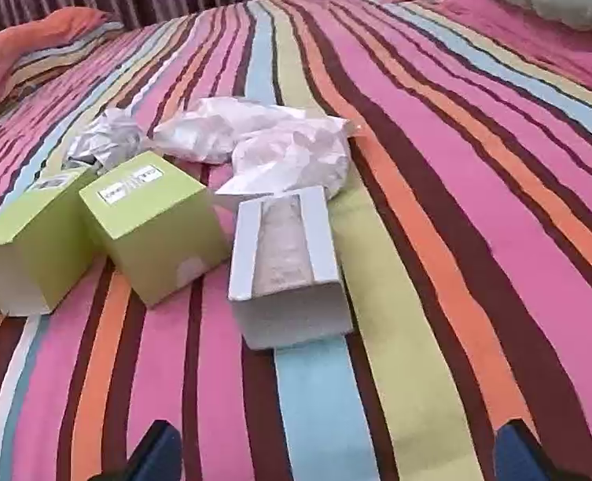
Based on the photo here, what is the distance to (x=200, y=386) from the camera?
20.2cm

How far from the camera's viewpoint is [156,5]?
2576 millimetres

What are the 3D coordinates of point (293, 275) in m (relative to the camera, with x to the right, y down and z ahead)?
(-0.001, 0.014, 0.200)

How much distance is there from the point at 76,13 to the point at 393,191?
4.892 ft

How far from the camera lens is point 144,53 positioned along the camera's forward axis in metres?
0.975

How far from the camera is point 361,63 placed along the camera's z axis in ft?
1.859

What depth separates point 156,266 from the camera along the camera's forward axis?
247 millimetres

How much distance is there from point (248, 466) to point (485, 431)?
0.092 metres

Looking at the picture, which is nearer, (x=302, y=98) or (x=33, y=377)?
(x=33, y=377)

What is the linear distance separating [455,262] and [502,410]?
89 millimetres

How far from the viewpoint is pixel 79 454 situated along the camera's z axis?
184 mm

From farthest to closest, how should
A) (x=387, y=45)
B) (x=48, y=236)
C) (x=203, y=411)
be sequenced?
(x=387, y=45) → (x=48, y=236) → (x=203, y=411)

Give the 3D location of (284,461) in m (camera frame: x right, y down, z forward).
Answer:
(-0.006, 0.083, 0.170)

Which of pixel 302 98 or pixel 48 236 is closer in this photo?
pixel 48 236

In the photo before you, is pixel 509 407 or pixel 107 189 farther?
pixel 107 189

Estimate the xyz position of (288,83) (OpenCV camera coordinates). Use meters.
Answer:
(-0.011, -0.180, 0.535)

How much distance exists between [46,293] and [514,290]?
259 mm

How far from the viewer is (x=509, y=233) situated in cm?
24.7

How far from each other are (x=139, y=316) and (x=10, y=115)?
784mm

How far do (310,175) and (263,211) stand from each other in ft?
0.145

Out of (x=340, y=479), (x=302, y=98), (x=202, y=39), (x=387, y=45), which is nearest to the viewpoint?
(x=340, y=479)

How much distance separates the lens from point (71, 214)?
0.928 feet

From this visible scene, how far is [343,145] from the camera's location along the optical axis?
0.316m
